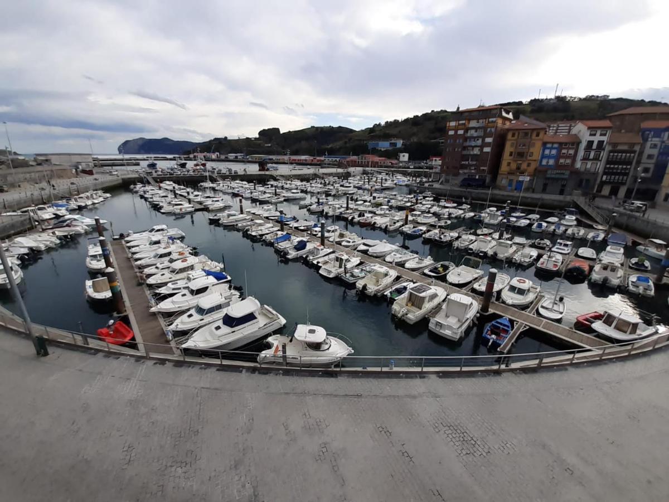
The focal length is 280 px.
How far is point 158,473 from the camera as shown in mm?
7789

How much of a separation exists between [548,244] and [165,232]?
53.6m

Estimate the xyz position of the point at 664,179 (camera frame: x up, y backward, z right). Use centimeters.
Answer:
(1276, -5053, 5885)

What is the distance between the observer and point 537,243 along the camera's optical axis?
3931 cm

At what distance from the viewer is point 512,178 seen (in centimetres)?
7244

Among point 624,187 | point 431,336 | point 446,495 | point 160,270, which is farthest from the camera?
point 624,187

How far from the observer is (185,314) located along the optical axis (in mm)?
19688

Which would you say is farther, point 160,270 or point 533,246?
point 533,246

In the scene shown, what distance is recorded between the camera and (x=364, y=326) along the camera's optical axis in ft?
74.8

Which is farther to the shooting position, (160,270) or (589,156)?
(589,156)

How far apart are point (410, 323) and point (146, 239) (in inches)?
1306

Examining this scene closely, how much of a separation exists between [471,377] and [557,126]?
3723 inches

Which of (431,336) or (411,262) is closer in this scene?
(431,336)

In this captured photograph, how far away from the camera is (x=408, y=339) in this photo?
70.2ft

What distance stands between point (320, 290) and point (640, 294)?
30.8 metres

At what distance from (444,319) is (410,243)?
24.8 metres

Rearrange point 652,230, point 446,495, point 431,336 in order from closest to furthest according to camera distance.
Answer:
1. point 446,495
2. point 431,336
3. point 652,230

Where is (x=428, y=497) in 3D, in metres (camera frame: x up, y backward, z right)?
(-6.41, -7.37, 2.44)

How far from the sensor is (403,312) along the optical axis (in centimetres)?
2238

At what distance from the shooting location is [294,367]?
11.9 meters

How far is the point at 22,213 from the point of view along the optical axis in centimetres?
4425

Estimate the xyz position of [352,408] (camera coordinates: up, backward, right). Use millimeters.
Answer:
(-5443, -9836, 609)

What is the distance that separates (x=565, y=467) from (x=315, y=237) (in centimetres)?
3568
